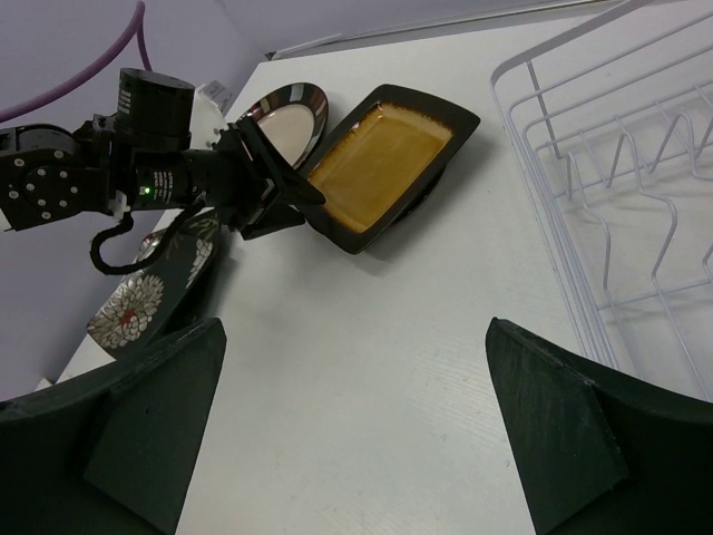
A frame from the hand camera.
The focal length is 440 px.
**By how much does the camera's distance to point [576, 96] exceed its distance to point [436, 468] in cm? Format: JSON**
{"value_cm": 9.4}

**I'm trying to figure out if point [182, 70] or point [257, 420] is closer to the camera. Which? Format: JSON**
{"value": "point [257, 420]"}

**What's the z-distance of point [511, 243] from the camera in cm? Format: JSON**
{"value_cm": 40.2}

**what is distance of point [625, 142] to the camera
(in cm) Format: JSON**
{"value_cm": 38.9}

